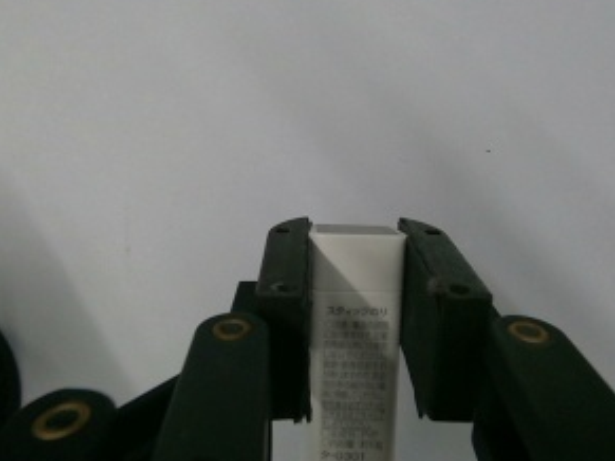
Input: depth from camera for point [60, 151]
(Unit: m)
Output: 0.190 meters
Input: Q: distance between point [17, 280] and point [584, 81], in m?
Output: 0.235 meters
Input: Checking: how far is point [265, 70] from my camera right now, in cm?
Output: 19.1 centimeters
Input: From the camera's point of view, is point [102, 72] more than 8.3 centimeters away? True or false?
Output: true
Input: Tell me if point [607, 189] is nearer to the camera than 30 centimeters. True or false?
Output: true
